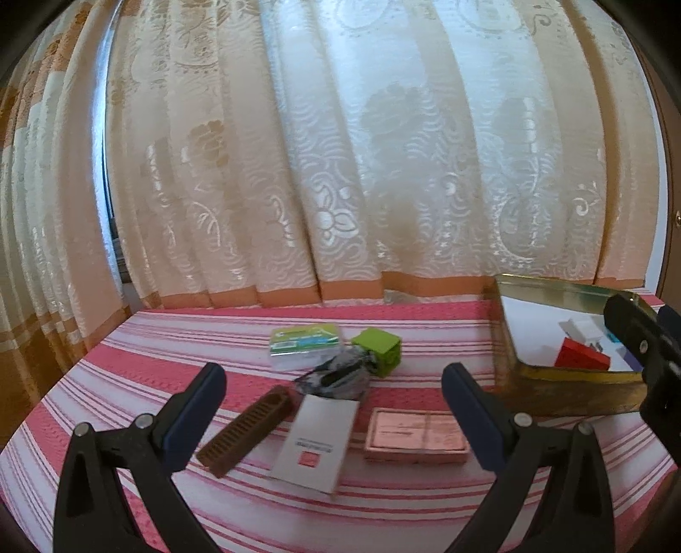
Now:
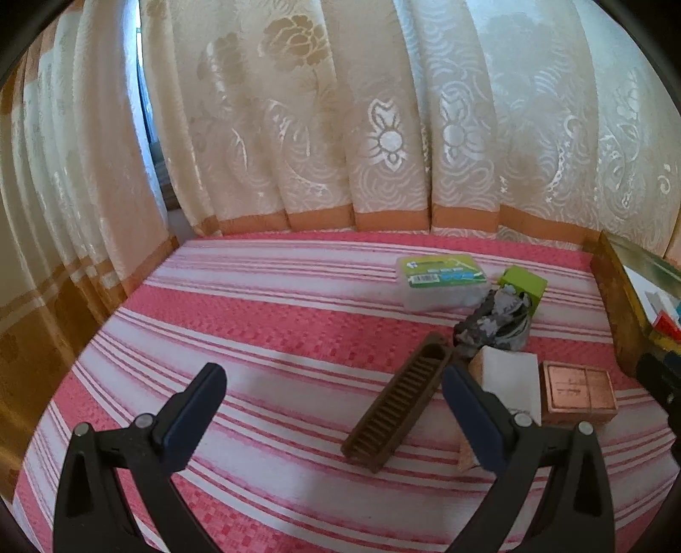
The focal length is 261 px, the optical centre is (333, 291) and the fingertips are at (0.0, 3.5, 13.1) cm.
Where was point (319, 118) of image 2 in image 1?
[226, 213]
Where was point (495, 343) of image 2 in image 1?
[321, 392]
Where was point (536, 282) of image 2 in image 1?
[387, 339]
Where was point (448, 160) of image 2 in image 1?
[322, 242]
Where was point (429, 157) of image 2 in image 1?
[308, 241]
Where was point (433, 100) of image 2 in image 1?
[303, 192]
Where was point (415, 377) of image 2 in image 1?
[255, 416]
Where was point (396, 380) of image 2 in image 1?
[241, 417]
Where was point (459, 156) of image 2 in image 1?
[331, 237]
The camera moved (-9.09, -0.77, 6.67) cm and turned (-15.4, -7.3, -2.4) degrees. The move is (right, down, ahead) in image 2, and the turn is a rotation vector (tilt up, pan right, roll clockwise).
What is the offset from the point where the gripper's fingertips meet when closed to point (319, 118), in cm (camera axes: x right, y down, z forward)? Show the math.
Same point in image 1: (226, 213)
Lens distortion: too large to triangulate
Estimated depth ≈ 25.4 cm
Right of the camera ≈ -1.6 cm
Down from the camera ≈ -20.0 cm
Offset = (right, down, depth) − fingertips = (-1.6, -20.0, 25.4) − (0.0, 3.5, 13.1) = (-1.6, -23.5, 12.3) cm
Between the fingers? no
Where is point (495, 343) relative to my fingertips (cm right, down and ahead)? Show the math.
Same point in image 1: (321, 392)
Lens distortion: too large to triangulate
Estimated depth ≈ 14.1 cm
Right of the camera ≈ 10.4 cm
Down from the camera ≈ 3.3 cm
Offset = (right, down, depth) − fingertips = (10.4, 3.3, 14.1) − (0.0, 3.5, 13.1) = (10.4, -0.2, 1.0) cm
Between the fingers? no
